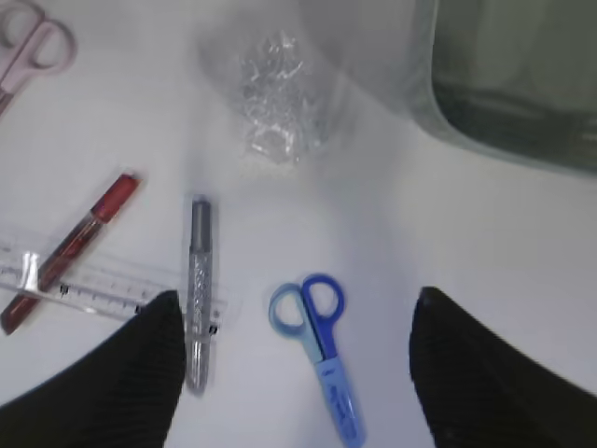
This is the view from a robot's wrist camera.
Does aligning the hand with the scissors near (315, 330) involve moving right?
yes
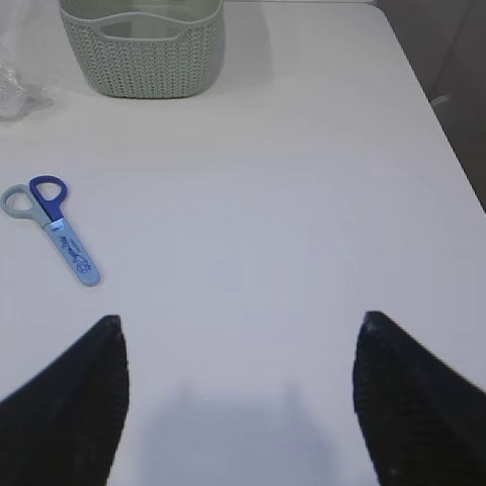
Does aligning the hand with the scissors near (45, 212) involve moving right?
no
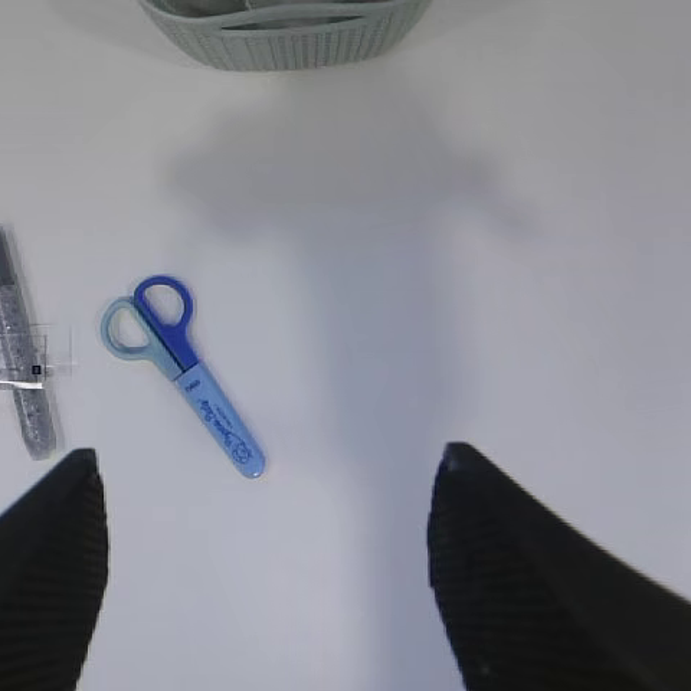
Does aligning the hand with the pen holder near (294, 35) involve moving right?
yes
